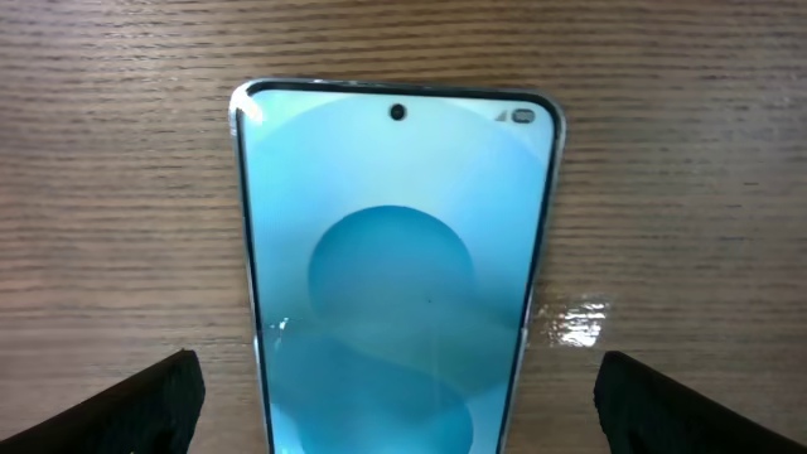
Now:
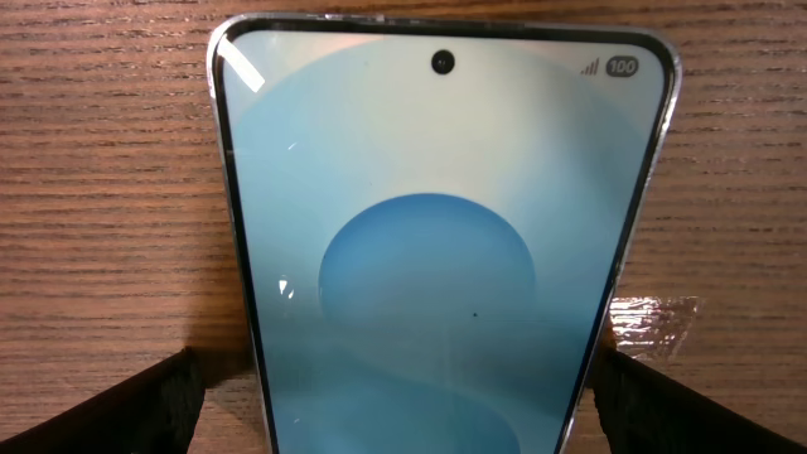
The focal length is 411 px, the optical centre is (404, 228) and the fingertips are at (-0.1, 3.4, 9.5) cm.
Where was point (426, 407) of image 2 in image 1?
[395, 384]
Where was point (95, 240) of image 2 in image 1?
[132, 242]
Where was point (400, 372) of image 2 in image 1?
[373, 352]
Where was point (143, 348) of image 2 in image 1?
[162, 334]
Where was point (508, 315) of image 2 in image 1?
[458, 304]
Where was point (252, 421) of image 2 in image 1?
[250, 402]
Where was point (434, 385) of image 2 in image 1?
[402, 364]
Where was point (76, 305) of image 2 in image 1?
[111, 297]
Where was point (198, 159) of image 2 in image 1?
[217, 180]
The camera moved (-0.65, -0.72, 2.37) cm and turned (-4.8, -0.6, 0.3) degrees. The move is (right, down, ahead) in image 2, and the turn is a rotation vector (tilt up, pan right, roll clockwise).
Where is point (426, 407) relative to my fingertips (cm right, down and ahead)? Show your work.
Match in image 1: (395, 384)
Lens distortion: small
Corrected for the turn = (395, 384) rotated by (4.8, 0.6, -0.3) degrees = (400, 346)
Disparity in y = 346 - 407 = -61 px
Pixels from centre = 346 - 228 = 118 px
Depth = (focal length * move down - pixels from centre * move ahead) / disparity = (411 * (-0.72) - 118 * 2.37) / (-61) = (-295.92 - 279.66) / (-61) = -575.58 / (-61) = 9.4 cm
Right of the camera = (x - centre x) * depth / focal length = (426 - 404) * 9.4 / 411 = 0.5 cm
Down from the camera = (y - centre y) * depth / focal length = (407 - 228) * 9.4 / 411 = 4.1 cm
Offset = (right, down, depth) - fingertips = (0.5, 4.1, 9.4) - (-0.1, 3.4, 9.5) = (0.6, 0.7, -0.1) cm
Would the fingertips close on that exact spot? yes
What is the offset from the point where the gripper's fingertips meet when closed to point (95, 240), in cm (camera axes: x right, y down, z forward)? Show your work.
Match in image 1: (132, 242)
Lens distortion: small
Corrected for the turn = (132, 242) rotated by (4.8, 0.6, -0.3) degrees = (138, 209)
Disparity in x = 138 - 95 = 43 px
Pixels from centre = 138 - 404 = -266 px
Depth = (focal length * move right - pixels from centre * move ahead) / disparity = (411 * (-0.65) - (-266) * 2.37) / 43 = (-267.15 - (-630.42)) / 43 = 363.27 / 43 = 8.4 cm
Right of the camera = (x - centre x) * depth / focal length = (95 - 404) * 8.4 / 411 = -6.3 cm
Down from the camera = (y - centre y) * depth / focal length = (240 - 228) * 8.4 / 411 = 0.2 cm
Offset = (right, down, depth) - fingertips = (-6.3, 0.2, 8.4) - (-0.1, 3.4, 9.5) = (-6.2, -3.2, -1.1) cm
Would the fingertips close on that exact spot? no
